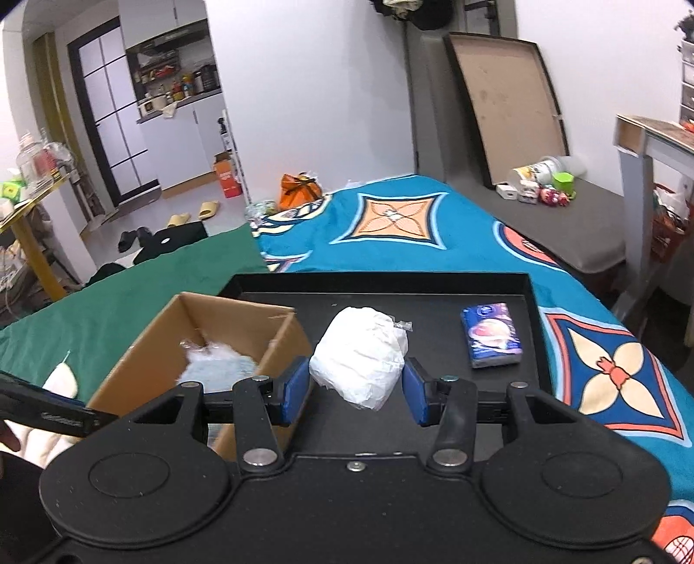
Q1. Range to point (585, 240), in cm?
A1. ~45.5 cm.

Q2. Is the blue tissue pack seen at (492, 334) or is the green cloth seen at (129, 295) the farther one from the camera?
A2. The green cloth.

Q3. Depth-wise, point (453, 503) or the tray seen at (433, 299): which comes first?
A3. Point (453, 503).

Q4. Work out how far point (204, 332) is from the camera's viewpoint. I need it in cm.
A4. ~31.2 cm.

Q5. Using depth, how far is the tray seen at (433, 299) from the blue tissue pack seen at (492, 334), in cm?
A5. ~9.5 cm.

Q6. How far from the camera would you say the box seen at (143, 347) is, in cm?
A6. ~25.1 cm.

